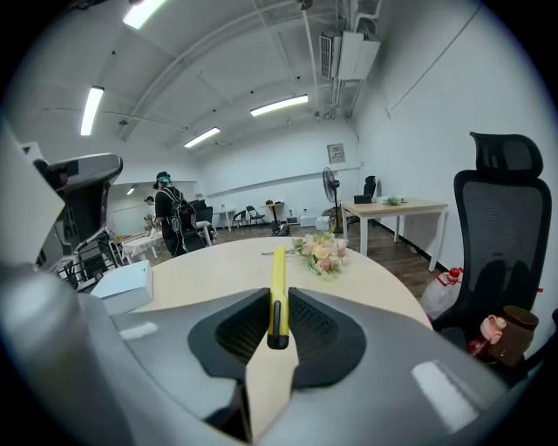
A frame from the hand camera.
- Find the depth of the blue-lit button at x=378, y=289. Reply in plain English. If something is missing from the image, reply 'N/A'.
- N/A
- Give the pixel coordinates of any flowers. If something is missing from the image, reply 'N/A'.
- x=322, y=253
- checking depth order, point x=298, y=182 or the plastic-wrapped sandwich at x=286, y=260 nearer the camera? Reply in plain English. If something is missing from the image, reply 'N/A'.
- N/A
- How far is the table at x=210, y=274 from me, looking through this camera? Reply in plain English. If something is missing from the image, reply 'N/A'.
- I'd estimate 1.4 ft.
